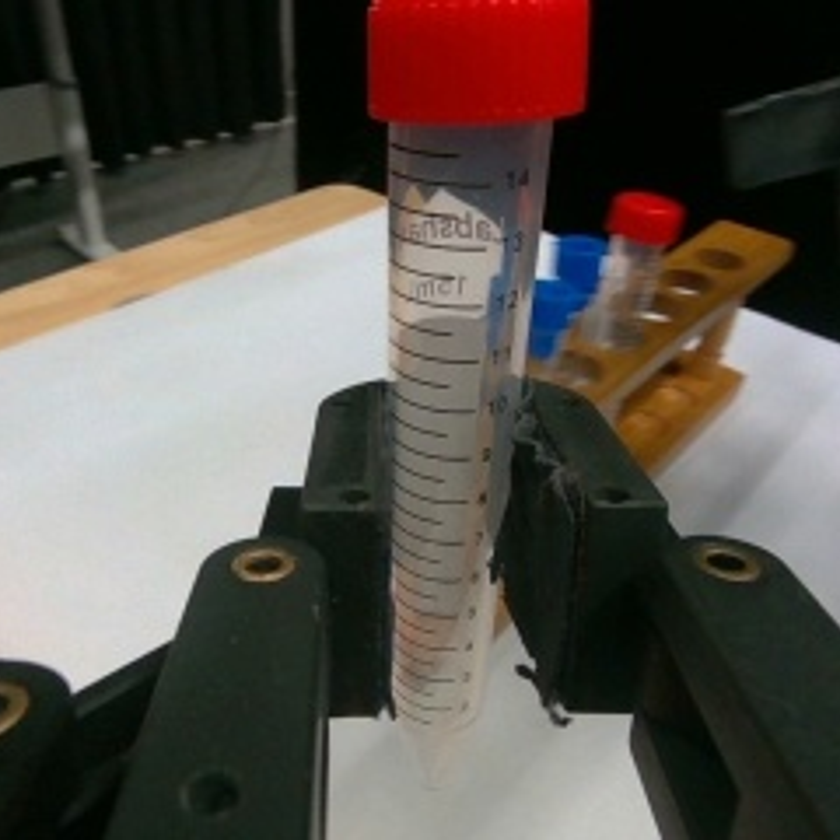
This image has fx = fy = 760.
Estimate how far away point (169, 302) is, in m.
0.444
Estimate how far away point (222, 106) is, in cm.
241.5
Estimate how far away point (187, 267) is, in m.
0.520
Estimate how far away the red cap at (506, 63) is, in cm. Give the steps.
True span ≈ 1.8 cm
Edge pixels: (369, 63), (586, 63)
Apparent span = 586 - 369 = 217 px
Distance = focal length * true span / apparent span = 760 * 1.8 / 217 = 6.3 cm
